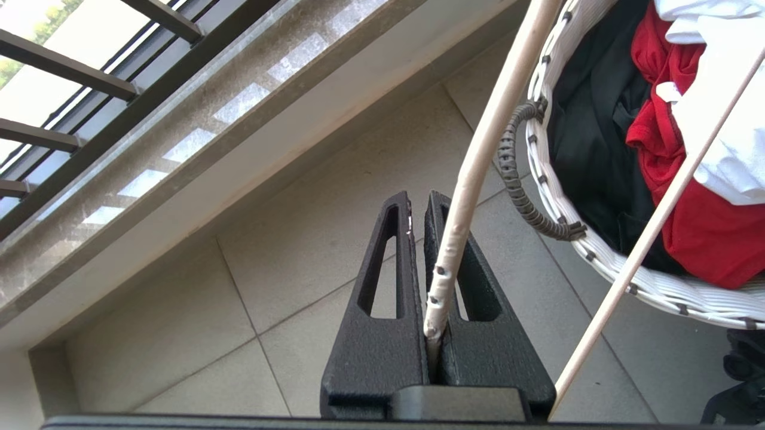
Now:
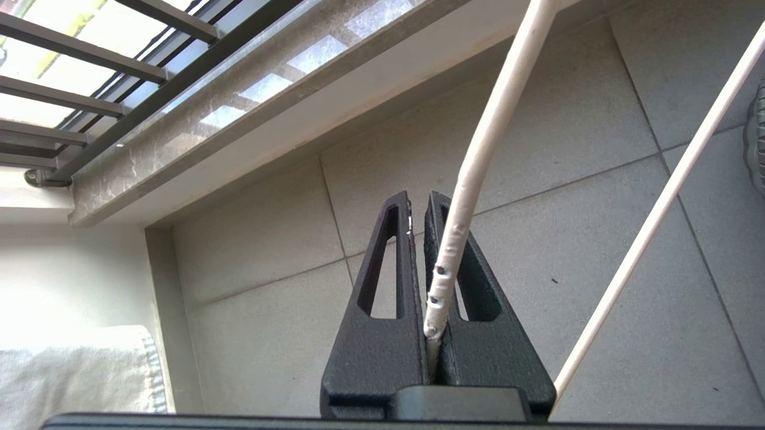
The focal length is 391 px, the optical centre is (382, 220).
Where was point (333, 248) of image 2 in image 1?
[243, 328]
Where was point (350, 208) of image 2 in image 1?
[254, 285]
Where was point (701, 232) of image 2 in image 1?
[555, 248]
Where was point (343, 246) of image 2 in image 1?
[253, 324]
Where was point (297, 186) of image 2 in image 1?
[198, 273]
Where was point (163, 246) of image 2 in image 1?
[54, 366]
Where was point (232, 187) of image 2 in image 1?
[127, 286]
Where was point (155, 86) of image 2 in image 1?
[16, 199]
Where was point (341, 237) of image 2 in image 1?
[250, 315]
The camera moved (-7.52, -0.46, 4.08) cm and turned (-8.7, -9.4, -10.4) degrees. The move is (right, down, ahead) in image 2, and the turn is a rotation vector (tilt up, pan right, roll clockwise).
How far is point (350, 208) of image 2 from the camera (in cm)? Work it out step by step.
In image 1: (254, 285)
Lens distortion: small
Without the rotation = (254, 285) rotated by (8.7, 9.4, 10.4) degrees = (319, 207)
Disparity in x = 319 - 350 = -31 px
Pixels from centre = 319 - 382 = -63 px
Depth = (focal length * move right - pixels from centre * move ahead) / disparity = (391 * (-7.52) - (-63) * 4.08) / (-31) = (-2940.32 - (-257.04)) / (-31) = -2683.28 / (-31) = 86.6 cm
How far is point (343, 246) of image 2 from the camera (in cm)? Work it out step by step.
In image 1: (253, 324)
Lens distortion: small
Without the rotation = (253, 324) rotated by (8.7, 9.4, 10.4) degrees = (313, 242)
Disparity in x = 313 - 343 = -30 px
Pixels from centre = 313 - 382 = -69 px
Depth = (focal length * move right - pixels from centre * move ahead) / disparity = (391 * (-7.52) - (-69) * 4.08) / (-30) = (-2940.32 - (-281.52)) / (-30) = -2658.8 / (-30) = 88.6 cm
